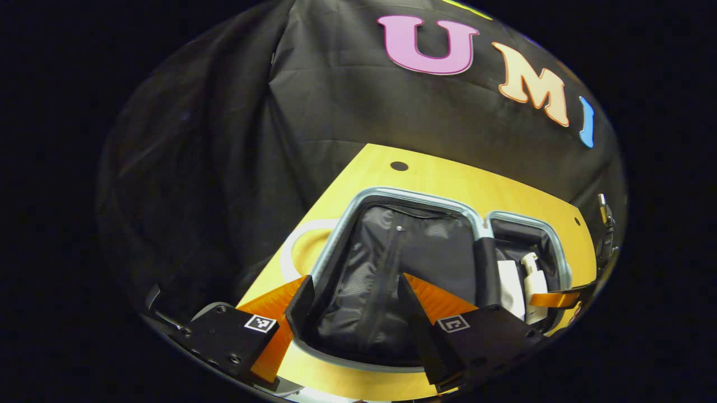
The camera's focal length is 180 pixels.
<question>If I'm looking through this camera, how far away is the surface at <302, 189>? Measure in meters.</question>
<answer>around 0.790 m</answer>
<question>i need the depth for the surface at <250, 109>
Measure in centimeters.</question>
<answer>around 46.1 cm</answer>
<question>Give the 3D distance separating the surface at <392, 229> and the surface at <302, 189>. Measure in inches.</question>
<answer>around 23.9 in</answer>
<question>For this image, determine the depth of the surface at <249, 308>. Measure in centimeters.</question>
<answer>around 7.5 cm</answer>
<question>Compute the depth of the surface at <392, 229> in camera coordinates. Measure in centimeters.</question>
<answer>around 28.4 cm</answer>
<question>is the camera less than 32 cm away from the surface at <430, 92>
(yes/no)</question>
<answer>no</answer>
